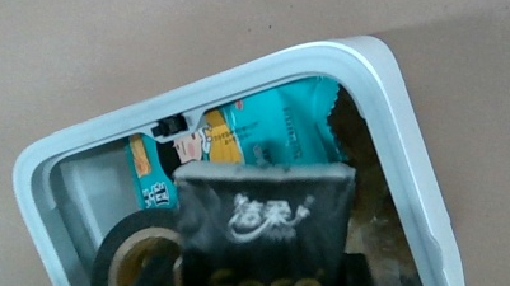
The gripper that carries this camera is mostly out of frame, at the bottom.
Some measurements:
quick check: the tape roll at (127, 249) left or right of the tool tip Left
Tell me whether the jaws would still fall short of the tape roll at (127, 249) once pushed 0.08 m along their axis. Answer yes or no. No
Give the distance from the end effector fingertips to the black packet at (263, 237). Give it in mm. Roughly 38 mm
